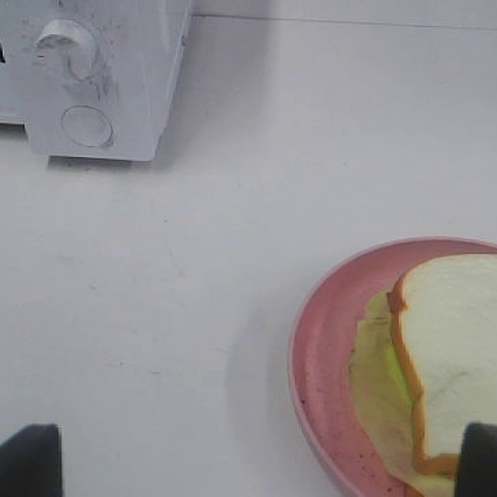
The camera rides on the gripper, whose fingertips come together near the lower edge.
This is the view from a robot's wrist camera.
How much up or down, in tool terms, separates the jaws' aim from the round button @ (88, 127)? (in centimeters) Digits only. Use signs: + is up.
1.0
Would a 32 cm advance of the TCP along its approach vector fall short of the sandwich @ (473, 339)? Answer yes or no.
No
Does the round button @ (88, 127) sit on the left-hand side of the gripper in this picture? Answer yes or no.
Yes
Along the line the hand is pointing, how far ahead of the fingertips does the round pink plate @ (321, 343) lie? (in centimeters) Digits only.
28.1
